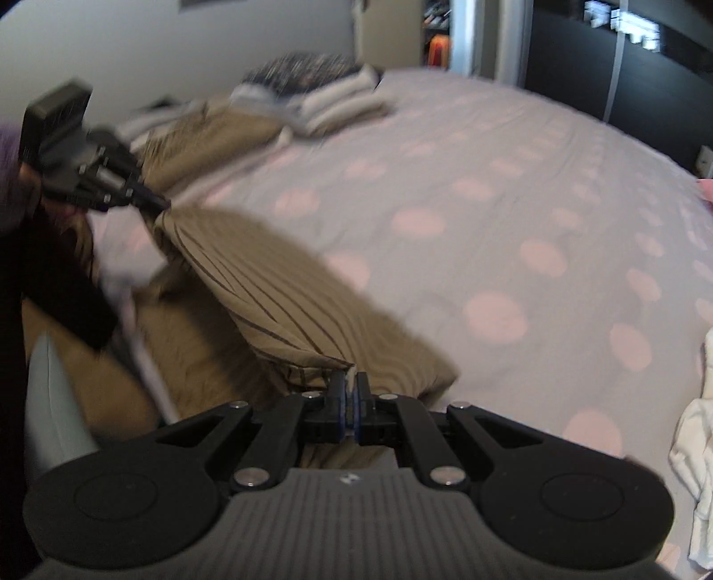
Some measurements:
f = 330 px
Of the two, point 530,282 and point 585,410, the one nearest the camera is point 585,410.
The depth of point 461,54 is 242.1 cm.
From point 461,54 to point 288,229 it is 320.4 cm.
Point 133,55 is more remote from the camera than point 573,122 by 16.6 cm.
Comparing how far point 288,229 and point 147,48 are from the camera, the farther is point 147,48.
